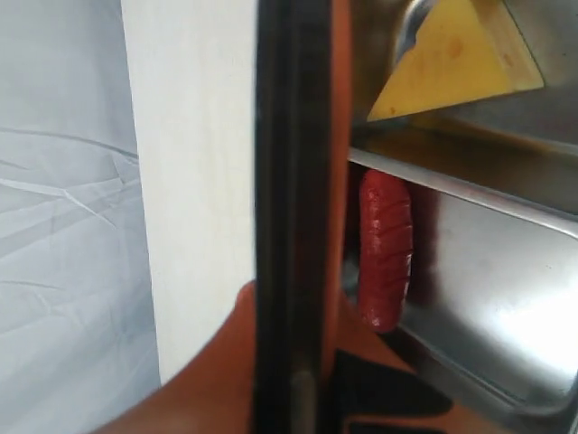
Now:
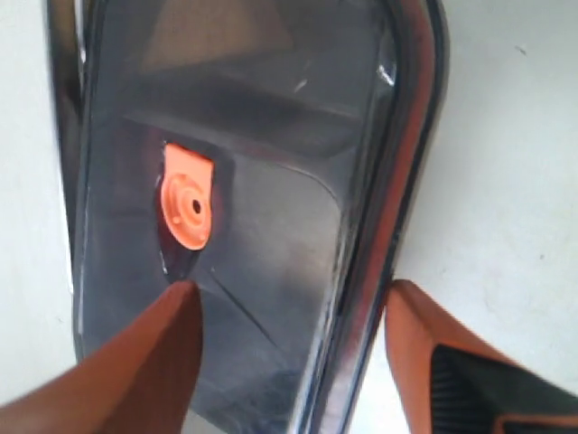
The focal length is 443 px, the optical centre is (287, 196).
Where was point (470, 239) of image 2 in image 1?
out of view
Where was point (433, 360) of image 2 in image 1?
on the gripper
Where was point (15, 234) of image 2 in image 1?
[220, 248]
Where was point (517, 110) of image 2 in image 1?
out of view
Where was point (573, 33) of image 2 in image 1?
out of view
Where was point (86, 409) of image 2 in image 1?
on the gripper
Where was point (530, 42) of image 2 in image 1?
out of view
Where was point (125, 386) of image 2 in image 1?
on the gripper
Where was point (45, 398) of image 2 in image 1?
on the gripper
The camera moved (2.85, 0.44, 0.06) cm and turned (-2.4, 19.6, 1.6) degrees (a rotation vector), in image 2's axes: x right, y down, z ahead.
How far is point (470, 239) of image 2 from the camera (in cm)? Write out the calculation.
Same point in image 1: out of view, so can't triangulate
Depth ≈ 18.7 cm
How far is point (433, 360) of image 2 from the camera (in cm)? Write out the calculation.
Same point in image 1: it moves with the camera, so can't triangulate
Depth ≈ 8.6 cm
